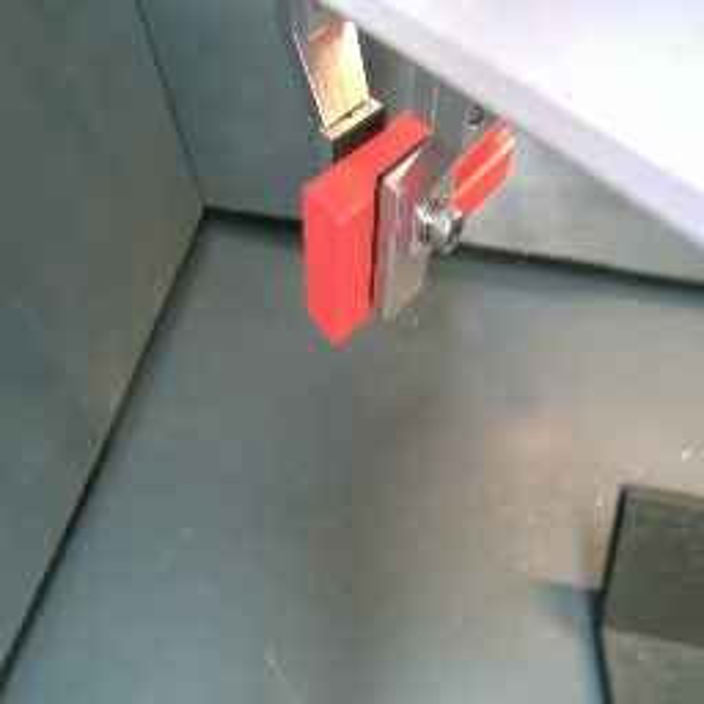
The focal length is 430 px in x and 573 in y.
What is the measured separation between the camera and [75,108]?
207 mm

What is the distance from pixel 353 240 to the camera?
0.402 ft

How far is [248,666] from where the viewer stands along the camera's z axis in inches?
6.00

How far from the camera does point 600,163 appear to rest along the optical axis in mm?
62

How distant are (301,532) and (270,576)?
0.02 metres

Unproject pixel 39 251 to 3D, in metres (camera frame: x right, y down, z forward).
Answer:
(-0.129, -0.033, 0.180)

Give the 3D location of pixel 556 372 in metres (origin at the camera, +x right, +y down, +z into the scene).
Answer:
(0.109, 0.007, 0.218)

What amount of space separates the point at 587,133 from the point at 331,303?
8.1 centimetres

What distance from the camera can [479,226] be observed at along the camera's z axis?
0.25 m

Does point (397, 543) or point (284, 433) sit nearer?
point (397, 543)

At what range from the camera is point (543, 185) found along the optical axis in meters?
0.24

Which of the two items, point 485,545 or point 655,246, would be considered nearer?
point 485,545

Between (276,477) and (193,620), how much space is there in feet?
0.17

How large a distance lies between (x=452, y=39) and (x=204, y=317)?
184 millimetres

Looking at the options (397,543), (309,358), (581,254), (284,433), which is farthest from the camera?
(581,254)

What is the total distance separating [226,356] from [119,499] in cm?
6.9

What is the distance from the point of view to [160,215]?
233mm

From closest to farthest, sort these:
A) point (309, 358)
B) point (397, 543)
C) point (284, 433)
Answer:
point (397, 543), point (284, 433), point (309, 358)

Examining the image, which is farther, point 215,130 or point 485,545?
point 215,130

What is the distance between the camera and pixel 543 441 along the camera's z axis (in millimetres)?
199

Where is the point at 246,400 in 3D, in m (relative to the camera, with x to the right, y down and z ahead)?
(-0.047, 0.016, 0.206)

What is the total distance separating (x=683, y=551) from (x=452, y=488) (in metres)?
0.08

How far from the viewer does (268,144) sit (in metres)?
0.25
